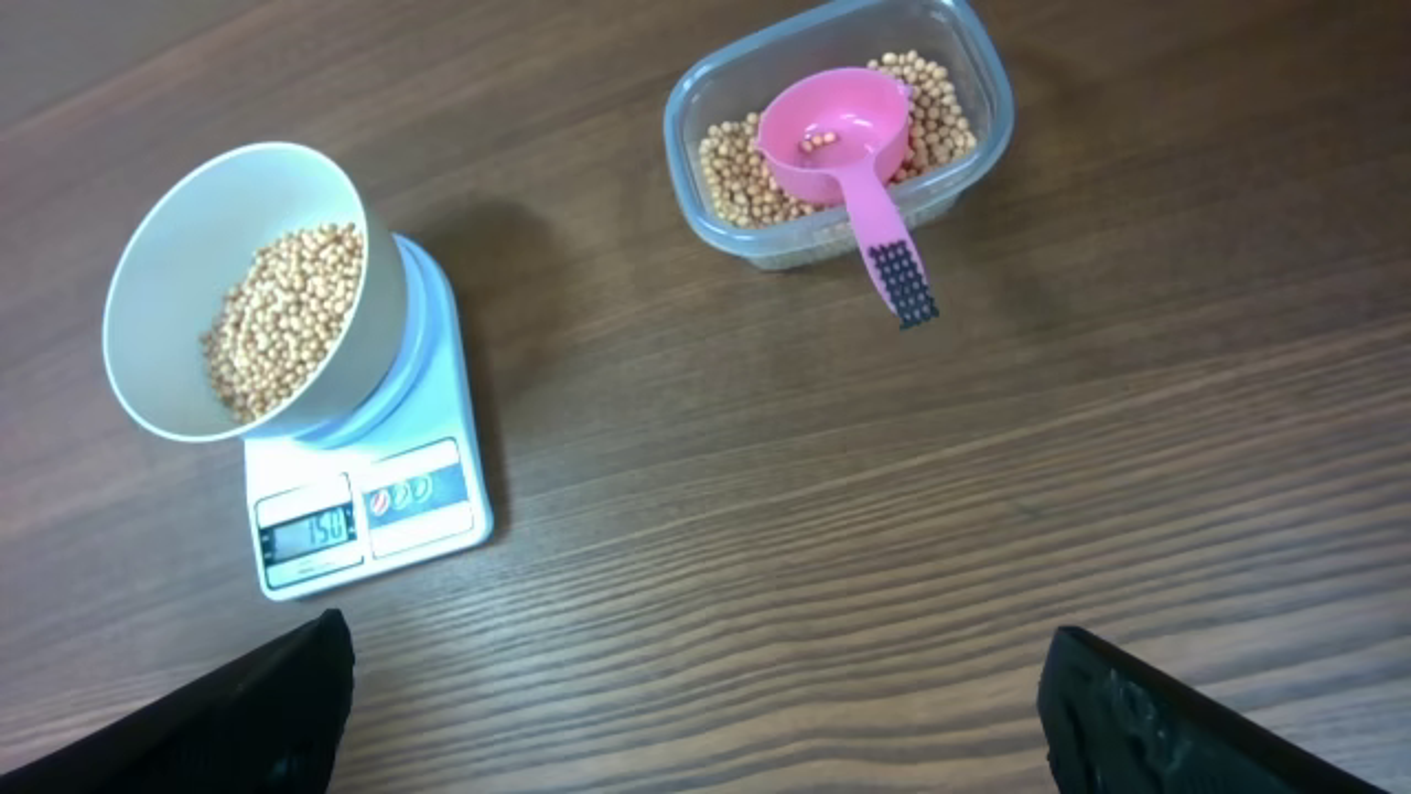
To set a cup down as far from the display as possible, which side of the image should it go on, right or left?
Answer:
Right
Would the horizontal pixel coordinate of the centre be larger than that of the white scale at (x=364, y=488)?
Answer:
Yes
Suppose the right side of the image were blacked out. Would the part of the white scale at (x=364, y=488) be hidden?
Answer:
No
